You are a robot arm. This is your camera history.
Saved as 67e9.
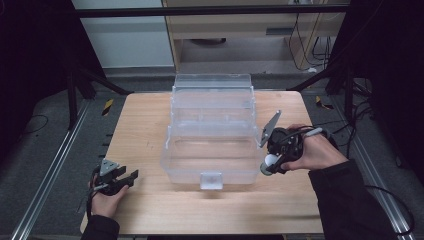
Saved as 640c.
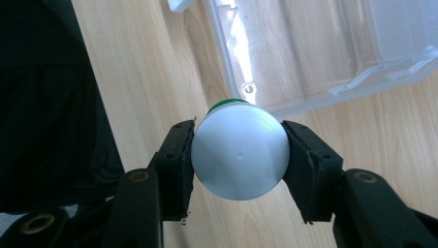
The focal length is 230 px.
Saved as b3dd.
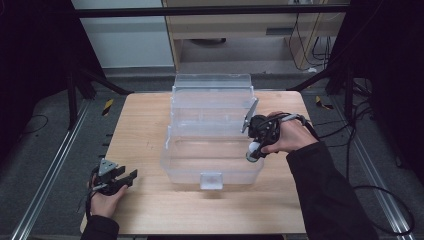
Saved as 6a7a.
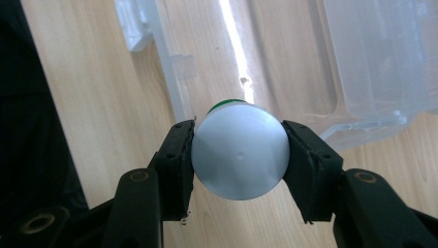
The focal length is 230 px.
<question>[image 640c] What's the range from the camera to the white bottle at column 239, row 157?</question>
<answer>Its depth is about 8.5 cm.</answer>
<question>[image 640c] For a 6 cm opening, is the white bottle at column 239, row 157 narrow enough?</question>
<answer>Yes</answer>
